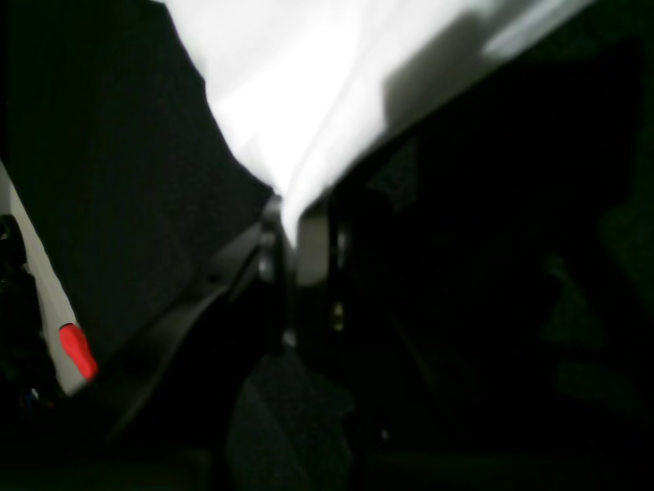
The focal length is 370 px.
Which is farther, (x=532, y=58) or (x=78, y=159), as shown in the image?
(x=78, y=159)

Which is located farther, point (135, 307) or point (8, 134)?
point (8, 134)

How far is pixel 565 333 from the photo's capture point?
0.338 ft

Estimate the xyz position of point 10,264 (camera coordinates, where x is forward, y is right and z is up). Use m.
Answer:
(0.458, -0.417, -0.025)

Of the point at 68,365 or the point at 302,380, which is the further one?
the point at 68,365

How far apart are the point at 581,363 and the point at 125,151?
23.6cm

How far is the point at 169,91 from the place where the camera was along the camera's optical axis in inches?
6.97

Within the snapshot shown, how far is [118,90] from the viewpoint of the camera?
206 millimetres

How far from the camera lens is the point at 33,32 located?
27.1 centimetres

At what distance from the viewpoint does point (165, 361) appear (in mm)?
60

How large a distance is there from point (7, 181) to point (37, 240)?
107 mm

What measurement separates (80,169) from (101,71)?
0.271 ft

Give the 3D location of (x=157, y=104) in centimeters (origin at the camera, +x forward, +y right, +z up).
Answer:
(18.4, -8.7, 7.2)

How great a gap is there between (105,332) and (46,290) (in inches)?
7.48

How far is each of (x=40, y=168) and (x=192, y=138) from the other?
0.255 metres

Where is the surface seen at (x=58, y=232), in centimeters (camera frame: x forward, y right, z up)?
(32.9, -25.1, 1.2)

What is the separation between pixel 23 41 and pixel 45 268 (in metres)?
0.230

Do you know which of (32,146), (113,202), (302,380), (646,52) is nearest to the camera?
(646,52)

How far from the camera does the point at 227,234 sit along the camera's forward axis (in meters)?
0.173

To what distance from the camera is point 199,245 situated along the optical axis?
188 millimetres

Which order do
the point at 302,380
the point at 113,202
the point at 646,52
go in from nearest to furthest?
the point at 646,52 < the point at 302,380 < the point at 113,202

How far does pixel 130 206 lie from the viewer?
0.224 metres

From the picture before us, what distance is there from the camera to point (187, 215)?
18.8cm
